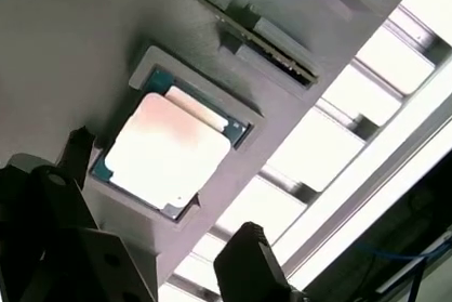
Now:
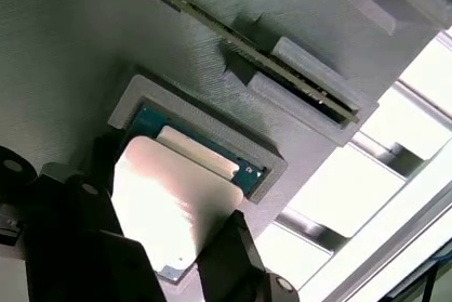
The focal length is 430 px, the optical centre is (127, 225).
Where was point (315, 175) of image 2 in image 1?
[291, 136]
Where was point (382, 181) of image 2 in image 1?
[347, 144]
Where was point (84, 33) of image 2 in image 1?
[112, 13]
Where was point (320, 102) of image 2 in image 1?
[290, 68]
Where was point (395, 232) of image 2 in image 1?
[357, 187]
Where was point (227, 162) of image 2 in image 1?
[219, 118]
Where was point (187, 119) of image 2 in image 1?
[189, 82]
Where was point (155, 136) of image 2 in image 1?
[164, 94]
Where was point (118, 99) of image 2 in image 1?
[137, 64]
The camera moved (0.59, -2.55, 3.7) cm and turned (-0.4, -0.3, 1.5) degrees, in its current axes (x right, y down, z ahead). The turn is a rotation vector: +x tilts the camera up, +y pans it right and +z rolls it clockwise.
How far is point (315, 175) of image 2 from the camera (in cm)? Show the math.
Same point in image 1: (291, 136)
Lens distortion: small
Without the rotation = (291, 136) rotated by (0.4, 0.3, -1.5) degrees = (291, 128)
Shift in y = 128 - 175 = -47 px
Pixels from centre = 128 - 225 = -97 px
Depth = (focal length * move down - pixels from centre * move ahead) / shift = (430 * (-2.55) - (-97) * 3.7) / (-47) = (-1096.5 - (-358.9)) / (-47) = -737.6 / (-47) = 15.7 cm
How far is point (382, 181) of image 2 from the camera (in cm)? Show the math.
Same point in image 1: (347, 144)
Lens distortion: small
Without the rotation = (347, 144) rotated by (0.4, 0.3, -1.5) degrees = (348, 135)
Shift in y = 135 - 181 = -46 px
Pixels from centre = 135 - 225 = -90 px
Depth = (focal length * move down - pixels from centre * move ahead) / shift = (430 * (-2.55) - (-90) * 3.7) / (-46) = (-1096.5 - (-333)) / (-46) = -763.5 / (-46) = 16.6 cm
